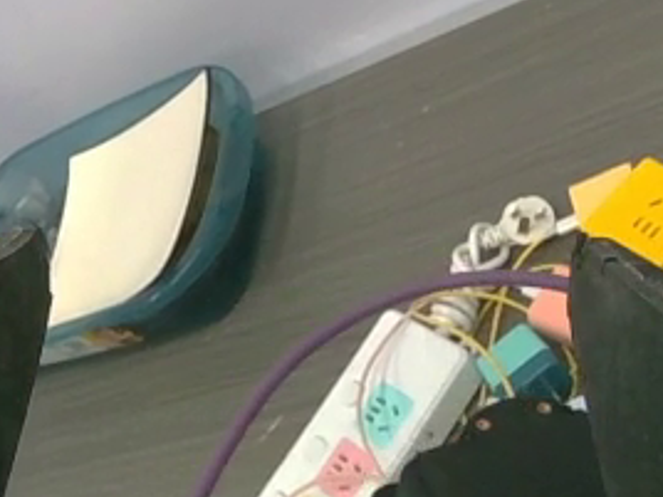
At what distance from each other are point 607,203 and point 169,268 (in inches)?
12.79

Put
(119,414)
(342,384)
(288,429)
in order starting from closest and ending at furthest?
1. (342,384)
2. (288,429)
3. (119,414)

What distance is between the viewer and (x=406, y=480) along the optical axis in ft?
1.02

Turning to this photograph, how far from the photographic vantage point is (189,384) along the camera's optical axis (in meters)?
0.77

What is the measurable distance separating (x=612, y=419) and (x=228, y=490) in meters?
0.59

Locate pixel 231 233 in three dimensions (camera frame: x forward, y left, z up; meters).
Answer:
(0.739, 0.076, 0.012)

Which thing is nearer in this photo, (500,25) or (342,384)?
(342,384)

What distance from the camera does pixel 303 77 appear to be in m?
0.90

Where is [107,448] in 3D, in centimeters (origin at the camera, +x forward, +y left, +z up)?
(79.2, 17.9, -15.9)

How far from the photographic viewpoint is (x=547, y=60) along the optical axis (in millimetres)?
720

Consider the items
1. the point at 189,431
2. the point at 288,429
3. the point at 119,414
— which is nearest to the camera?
the point at 288,429

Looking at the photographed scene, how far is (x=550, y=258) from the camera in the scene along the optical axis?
0.63 metres

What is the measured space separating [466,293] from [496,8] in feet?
0.90

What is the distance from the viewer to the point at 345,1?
2.727 ft

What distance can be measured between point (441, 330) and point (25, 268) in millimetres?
495

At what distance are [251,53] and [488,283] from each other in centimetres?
38.1

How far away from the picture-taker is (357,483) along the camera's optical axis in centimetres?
59.4

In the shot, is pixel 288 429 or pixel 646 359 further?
pixel 288 429

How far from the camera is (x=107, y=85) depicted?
948 millimetres

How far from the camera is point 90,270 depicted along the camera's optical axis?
0.83 meters

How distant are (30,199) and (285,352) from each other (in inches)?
14.40

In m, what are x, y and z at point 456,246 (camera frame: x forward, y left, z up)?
(0.682, -0.087, 0.003)

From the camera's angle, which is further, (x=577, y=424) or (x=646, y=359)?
(x=577, y=424)
